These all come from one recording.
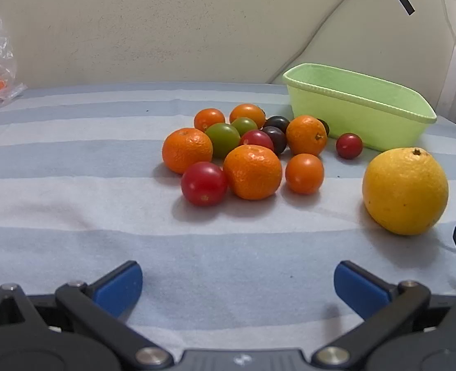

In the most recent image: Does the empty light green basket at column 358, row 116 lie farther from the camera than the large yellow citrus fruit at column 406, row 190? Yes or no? Yes.
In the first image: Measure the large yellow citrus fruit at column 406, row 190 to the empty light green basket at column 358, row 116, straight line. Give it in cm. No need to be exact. Approximately 13 cm.
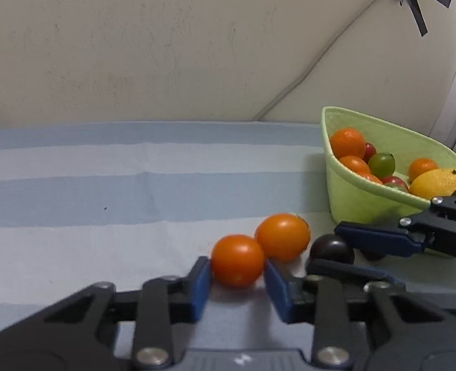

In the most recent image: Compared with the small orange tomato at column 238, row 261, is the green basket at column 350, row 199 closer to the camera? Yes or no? No.
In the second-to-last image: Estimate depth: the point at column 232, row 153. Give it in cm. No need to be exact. Approximately 21 cm.
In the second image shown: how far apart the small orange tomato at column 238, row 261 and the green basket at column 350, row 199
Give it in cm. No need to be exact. Approximately 10 cm.
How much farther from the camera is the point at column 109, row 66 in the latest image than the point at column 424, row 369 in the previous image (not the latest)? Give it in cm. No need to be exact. 26 cm.
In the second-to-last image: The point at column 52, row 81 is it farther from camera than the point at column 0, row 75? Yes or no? Yes.
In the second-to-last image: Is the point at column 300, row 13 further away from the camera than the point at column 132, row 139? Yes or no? Yes.
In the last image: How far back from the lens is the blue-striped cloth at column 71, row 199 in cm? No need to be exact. Approximately 20 cm.
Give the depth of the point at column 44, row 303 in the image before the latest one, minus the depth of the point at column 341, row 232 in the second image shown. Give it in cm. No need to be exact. -10 cm.
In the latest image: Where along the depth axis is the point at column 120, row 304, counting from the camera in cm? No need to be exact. Approximately 9 cm.
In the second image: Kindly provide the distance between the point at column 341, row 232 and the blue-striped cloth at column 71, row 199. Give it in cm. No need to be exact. Approximately 19 cm.
